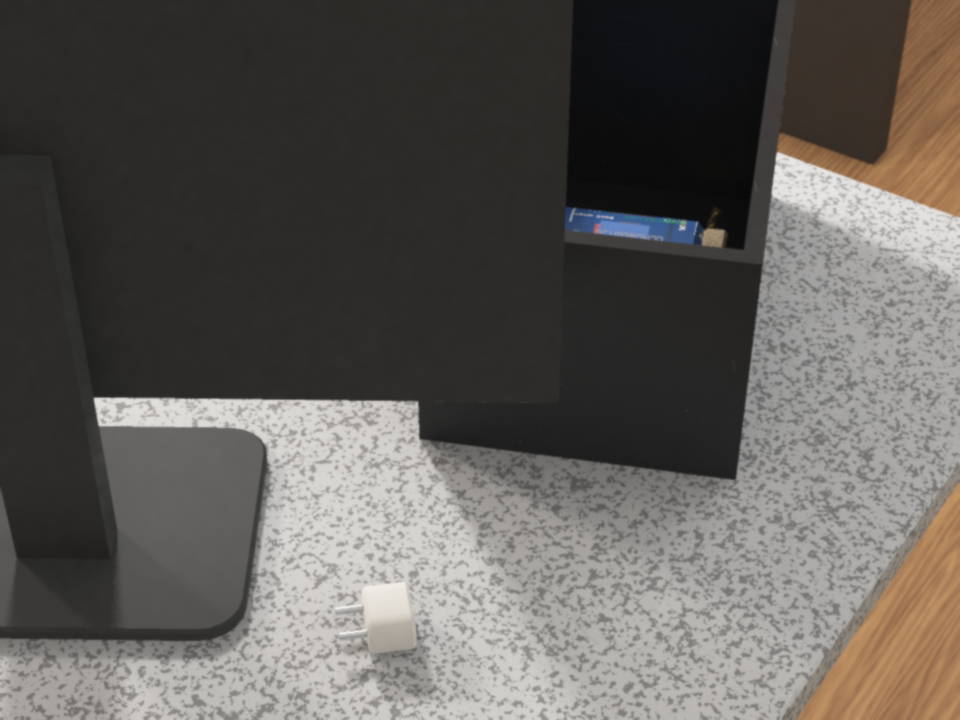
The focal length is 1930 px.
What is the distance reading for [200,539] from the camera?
1143 millimetres

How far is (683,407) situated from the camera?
116.2 cm

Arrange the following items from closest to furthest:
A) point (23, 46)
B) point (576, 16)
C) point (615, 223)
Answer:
1. point (23, 46)
2. point (615, 223)
3. point (576, 16)

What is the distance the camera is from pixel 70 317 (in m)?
1.020

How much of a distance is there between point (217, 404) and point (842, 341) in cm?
41.6

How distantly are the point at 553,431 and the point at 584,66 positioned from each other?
0.301 m

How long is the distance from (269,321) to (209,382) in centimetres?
5.8

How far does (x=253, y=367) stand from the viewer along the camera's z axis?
1.065 meters

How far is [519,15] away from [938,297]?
1.711ft

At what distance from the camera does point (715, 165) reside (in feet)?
4.571

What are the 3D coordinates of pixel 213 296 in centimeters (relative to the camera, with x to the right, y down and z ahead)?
(-14.2, -3.4, 103.2)

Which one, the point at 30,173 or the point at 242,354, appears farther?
the point at 242,354

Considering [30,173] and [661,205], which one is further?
[661,205]

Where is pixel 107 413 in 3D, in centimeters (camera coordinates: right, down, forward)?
(-23.9, 3.4, 124.0)

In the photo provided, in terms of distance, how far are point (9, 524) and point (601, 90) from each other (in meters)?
0.524

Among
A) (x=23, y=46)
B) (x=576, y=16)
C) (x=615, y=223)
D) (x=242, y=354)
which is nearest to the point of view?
(x=23, y=46)

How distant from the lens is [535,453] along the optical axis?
1.211 meters

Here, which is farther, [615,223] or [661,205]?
[661,205]

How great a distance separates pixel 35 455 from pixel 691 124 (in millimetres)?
544

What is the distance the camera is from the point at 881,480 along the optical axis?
1.194 m

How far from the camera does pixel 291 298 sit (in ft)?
3.386

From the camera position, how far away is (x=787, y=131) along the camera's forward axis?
2813 millimetres

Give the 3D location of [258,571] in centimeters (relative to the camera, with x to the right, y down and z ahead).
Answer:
(-13.0, 12.4, 113.7)
